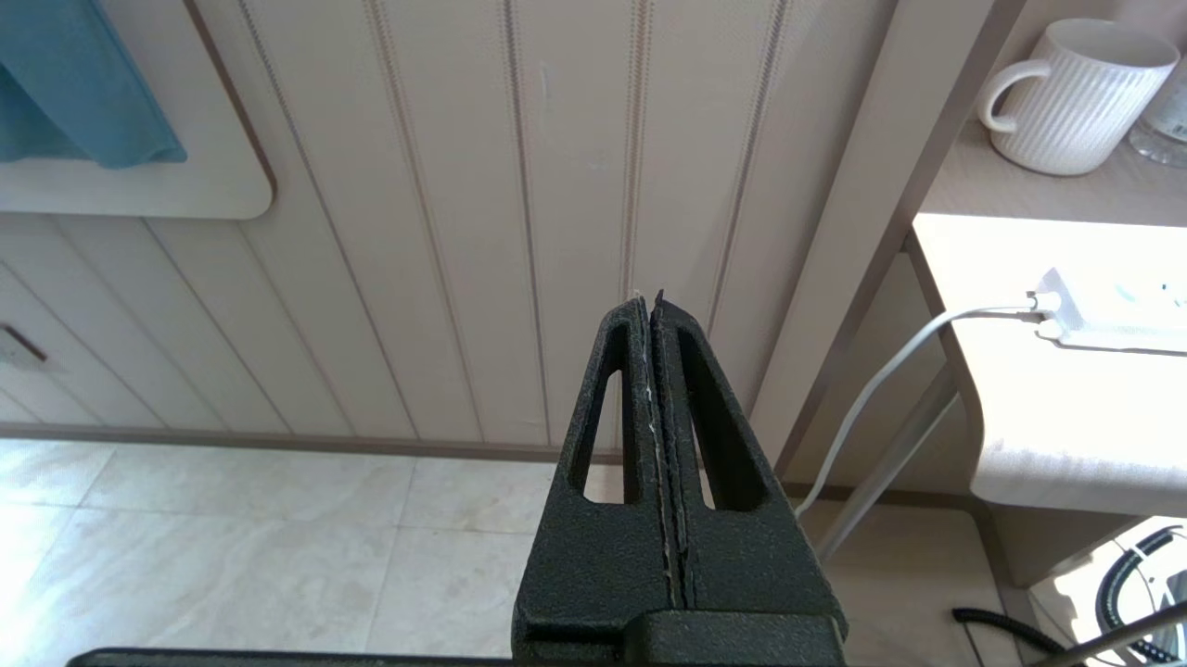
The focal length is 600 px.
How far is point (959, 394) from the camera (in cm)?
38.5
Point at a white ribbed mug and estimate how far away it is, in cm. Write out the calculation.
Location: (1094, 72)
Endpoints: (1031, 59), (1127, 129)
Apparent span = √((1127 - 1031)² + (129 - 59)²) = 119 px
Physical span ≈ 9.1 cm
Depth = focal length × physical span / apparent span = 600 × 9.1 / 119 = 45.9 cm
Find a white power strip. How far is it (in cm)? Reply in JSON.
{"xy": [1115, 308], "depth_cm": 37.2}
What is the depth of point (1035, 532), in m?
0.988
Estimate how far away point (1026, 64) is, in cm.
47.4
